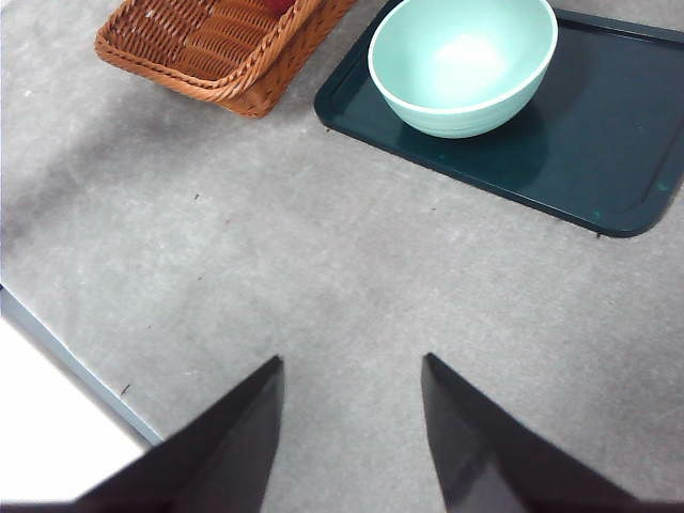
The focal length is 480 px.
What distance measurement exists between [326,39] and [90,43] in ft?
0.982

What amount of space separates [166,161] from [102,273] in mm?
111

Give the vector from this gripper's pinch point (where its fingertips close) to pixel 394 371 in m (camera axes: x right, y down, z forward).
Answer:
(0.026, 0.042, 0.171)

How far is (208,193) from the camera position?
1.312 feet

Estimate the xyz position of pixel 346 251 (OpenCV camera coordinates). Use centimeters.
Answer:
(-0.3, -0.2, 34.0)

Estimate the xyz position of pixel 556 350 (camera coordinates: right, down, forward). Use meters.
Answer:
(0.117, 0.054, 0.275)

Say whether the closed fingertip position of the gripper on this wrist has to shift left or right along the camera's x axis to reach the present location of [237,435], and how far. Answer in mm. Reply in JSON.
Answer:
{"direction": "left", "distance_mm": 21}

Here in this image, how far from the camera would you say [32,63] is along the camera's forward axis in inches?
22.39

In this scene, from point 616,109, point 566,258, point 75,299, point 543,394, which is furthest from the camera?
point 75,299

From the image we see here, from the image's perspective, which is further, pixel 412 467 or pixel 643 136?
pixel 643 136

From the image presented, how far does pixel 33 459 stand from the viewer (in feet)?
1.114

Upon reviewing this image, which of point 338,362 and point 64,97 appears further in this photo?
point 64,97

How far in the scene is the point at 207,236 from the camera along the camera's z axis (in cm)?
38.0

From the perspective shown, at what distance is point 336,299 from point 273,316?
0.046 metres

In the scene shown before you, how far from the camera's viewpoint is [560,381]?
268mm

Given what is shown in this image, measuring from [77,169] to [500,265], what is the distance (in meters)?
0.397

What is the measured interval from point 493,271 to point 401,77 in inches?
6.26

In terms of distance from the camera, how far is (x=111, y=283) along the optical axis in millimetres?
387

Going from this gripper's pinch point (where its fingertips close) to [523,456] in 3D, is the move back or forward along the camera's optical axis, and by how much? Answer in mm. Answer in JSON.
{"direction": "back", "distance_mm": 47}

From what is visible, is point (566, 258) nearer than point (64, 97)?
Yes

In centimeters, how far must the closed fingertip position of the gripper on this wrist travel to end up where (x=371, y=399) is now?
17.8

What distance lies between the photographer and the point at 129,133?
0.463 meters

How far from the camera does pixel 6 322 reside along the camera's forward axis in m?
0.405

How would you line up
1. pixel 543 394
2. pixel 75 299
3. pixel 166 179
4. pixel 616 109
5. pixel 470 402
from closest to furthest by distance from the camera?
1. pixel 470 402
2. pixel 543 394
3. pixel 616 109
4. pixel 75 299
5. pixel 166 179

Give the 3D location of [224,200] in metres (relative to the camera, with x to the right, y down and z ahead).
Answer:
(-0.102, -0.044, 0.392)

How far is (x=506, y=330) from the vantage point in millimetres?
287

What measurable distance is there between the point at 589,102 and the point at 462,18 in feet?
0.368
